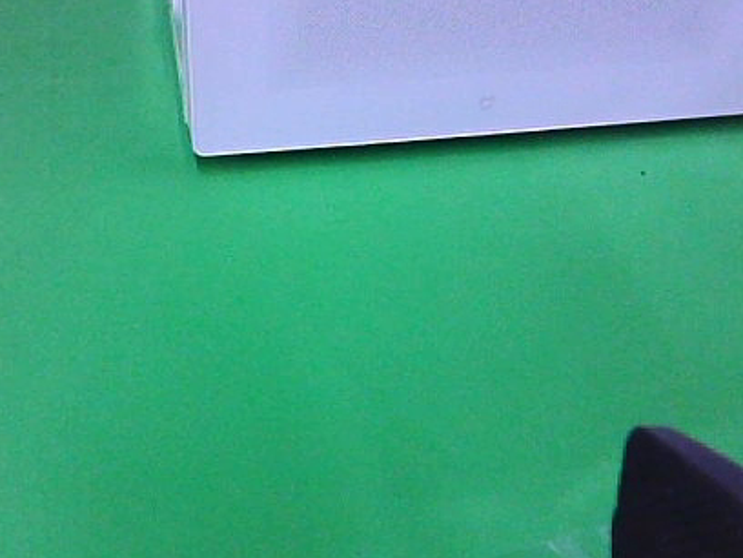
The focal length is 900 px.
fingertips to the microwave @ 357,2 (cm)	36
